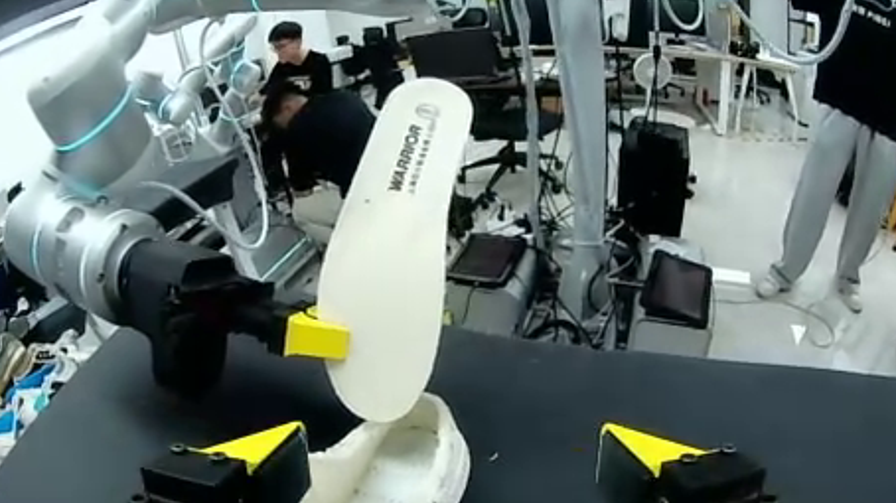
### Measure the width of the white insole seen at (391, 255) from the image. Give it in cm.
About 8 cm across.

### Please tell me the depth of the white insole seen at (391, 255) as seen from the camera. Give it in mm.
Around 267 mm.

